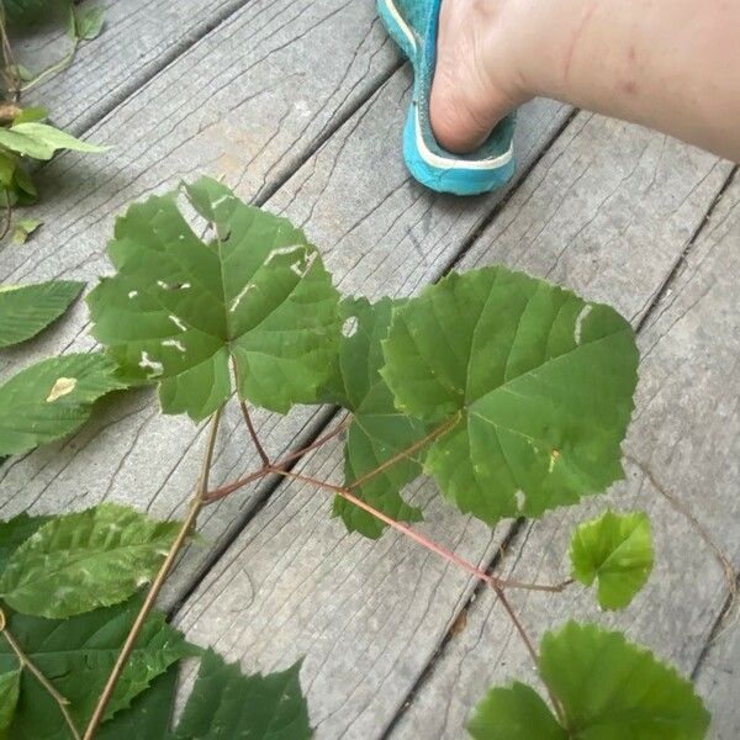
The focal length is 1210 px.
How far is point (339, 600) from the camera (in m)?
0.897
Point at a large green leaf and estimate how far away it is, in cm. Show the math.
Location: (514, 390)
Opposite edges: (423, 294), (606, 486)
Size in the image = sqrt((606 - 423)^2 + (486 - 294)^2) = 265 px
Actual size ≈ 16.0 cm
Depth = focal length * actual size / size in the image = 1210 * 16.0 / 265 = 73.1 cm
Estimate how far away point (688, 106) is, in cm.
81.4
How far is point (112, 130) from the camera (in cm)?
105.2
